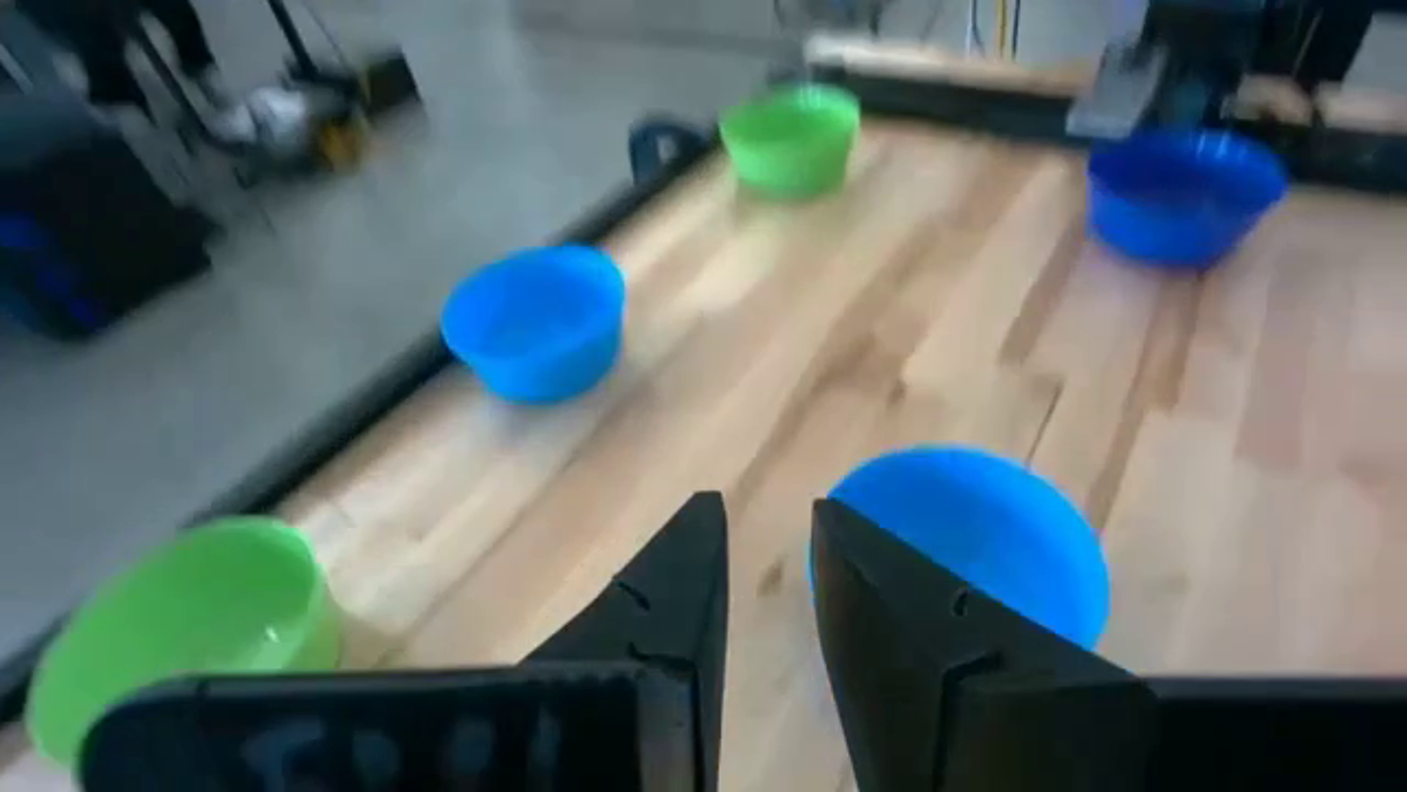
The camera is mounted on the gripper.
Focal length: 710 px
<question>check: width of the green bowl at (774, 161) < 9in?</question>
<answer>yes</answer>
